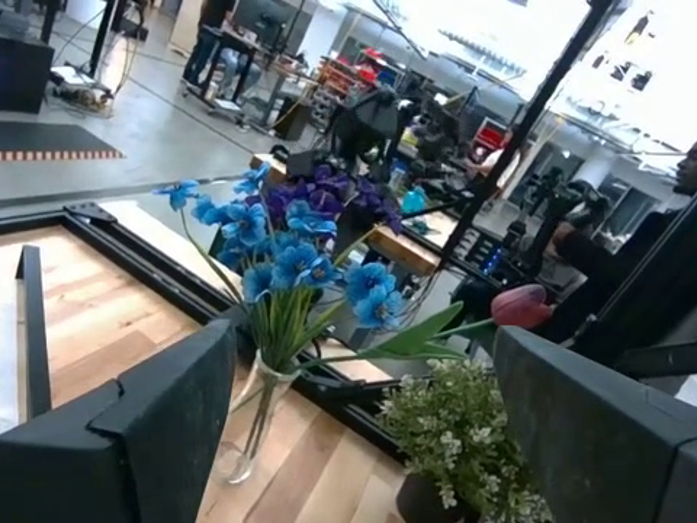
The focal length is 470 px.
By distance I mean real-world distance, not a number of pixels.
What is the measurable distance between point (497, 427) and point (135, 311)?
48.1 centimetres

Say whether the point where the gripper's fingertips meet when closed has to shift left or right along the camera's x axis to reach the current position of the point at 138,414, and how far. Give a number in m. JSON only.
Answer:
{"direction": "left", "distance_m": 0.034}

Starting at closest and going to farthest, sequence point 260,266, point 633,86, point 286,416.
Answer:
point 260,266 < point 286,416 < point 633,86

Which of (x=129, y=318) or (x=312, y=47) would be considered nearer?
(x=129, y=318)

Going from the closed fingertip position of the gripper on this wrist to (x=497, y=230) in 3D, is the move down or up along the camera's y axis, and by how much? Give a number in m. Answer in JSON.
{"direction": "up", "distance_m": 0.199}

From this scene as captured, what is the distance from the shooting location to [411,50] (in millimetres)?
4680

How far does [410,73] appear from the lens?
4.72m

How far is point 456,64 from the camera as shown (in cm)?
459.7

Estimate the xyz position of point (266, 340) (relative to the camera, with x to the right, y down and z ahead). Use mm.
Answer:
(-74, 71, 418)

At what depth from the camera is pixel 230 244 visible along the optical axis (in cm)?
34.2

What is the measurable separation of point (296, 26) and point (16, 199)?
3539mm

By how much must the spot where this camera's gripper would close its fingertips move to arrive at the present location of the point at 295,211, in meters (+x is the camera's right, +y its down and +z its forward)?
(-0.047, -0.059, 0.255)

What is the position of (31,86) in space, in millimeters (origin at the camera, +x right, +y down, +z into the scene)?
(-2200, -1213, 3140)

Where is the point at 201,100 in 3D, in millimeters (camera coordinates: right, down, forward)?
(-1701, -1846, 5335)

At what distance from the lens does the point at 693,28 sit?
12.598ft

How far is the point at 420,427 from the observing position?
19.32 inches

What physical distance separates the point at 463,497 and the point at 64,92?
4.38 meters

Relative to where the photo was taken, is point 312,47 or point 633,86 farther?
point 312,47

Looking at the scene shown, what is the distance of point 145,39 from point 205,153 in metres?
1.86

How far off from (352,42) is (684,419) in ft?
17.21

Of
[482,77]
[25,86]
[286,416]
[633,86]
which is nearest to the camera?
[286,416]

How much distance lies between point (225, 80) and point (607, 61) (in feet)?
12.27

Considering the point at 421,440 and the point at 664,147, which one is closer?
the point at 421,440

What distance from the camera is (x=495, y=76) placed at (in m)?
4.51

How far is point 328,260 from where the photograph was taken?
34.5cm

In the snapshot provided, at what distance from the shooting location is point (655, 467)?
0.207 feet

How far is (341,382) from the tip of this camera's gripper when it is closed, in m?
0.57
